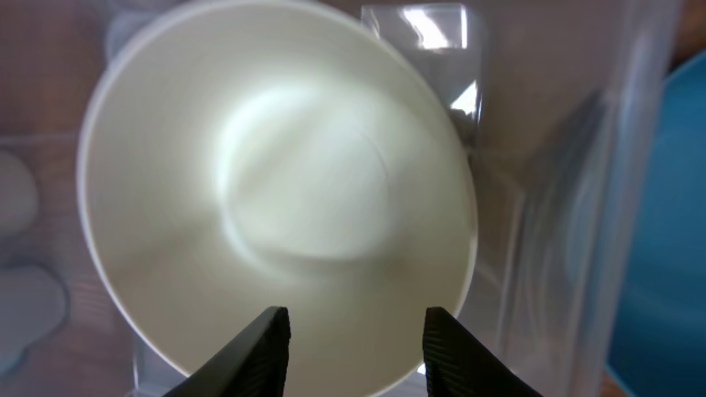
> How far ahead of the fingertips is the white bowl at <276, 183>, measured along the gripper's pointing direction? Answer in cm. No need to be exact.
10 cm more.
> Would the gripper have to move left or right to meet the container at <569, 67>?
The container at <569, 67>? right.
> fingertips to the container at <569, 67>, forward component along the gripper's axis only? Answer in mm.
About 122 mm along the axis.
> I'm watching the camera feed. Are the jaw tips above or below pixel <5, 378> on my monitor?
In the shot, the jaw tips are above pixel <5, 378>.
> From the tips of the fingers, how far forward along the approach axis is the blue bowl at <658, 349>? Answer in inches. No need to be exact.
Around 3 in forward.
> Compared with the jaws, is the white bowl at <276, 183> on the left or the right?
Pretty sure it's left.
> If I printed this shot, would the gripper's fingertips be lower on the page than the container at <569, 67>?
Yes.
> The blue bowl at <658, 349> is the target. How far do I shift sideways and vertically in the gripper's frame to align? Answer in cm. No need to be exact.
Move 17 cm to the right and 8 cm down.
